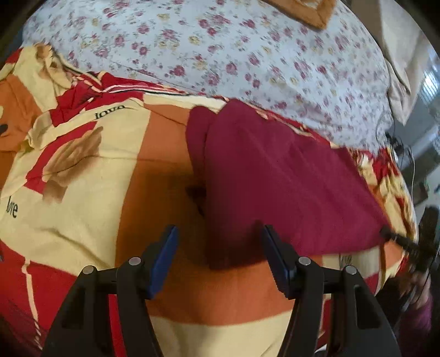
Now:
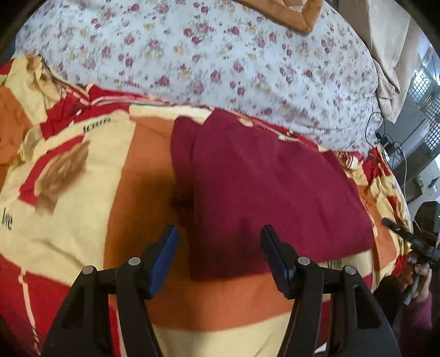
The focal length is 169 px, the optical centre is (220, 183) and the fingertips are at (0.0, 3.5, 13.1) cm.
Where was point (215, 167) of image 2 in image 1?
[229, 158]
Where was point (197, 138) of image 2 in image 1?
[211, 129]
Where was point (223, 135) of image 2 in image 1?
[238, 126]
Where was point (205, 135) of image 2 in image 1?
[220, 125]
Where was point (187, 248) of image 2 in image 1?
[203, 238]
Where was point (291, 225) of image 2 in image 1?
[302, 220]
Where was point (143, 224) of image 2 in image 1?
[156, 214]
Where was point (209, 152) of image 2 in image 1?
[224, 142]
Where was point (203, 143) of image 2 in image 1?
[218, 133]
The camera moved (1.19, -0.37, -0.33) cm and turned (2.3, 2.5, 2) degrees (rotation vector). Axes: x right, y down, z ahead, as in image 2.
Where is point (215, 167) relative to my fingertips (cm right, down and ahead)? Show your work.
Same point in image 1: (229, 158)
Lens distortion: small
Corrected for the turn = (229, 158) rotated by (-2.3, -2.5, -2) degrees = (221, 165)
Disparity in x = 221 - 215 = 6 px, too small to triangulate
Estimated depth ≈ 16.9 cm
Right of the camera = (x - centre x) × depth / focal length = (215 - 220) × 16.9 / 169 = -0.5 cm
Down from the camera = (y - centre y) × depth / focal length = (167 - 183) × 16.9 / 169 = -1.6 cm
From the fingertips = (right, down, depth) - fingertips = (-0.5, -1.6, 16.9) - (0.0, 3.5, 13.1) = (-0.5, -5.1, 3.8) cm
Between the fingers? no
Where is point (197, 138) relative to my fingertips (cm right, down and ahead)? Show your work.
Same point in image 1: (211, 129)
Lens distortion: small
Corrected for the turn = (211, 129) rotated by (-2.3, -2.5, -2) degrees = (202, 137)
Disparity in x = 202 - 197 = 5 px, too small to triangulate
Estimated depth ≈ 20.2 cm
Right of the camera ≈ -2.8 cm
Down from the camera ≈ -5.6 cm
From the fingertips = (right, down, depth) - fingertips = (-2.8, -5.6, 20.2) - (0.0, 3.5, 13.1) = (-2.8, -9.1, 7.1) cm
Between the fingers? no
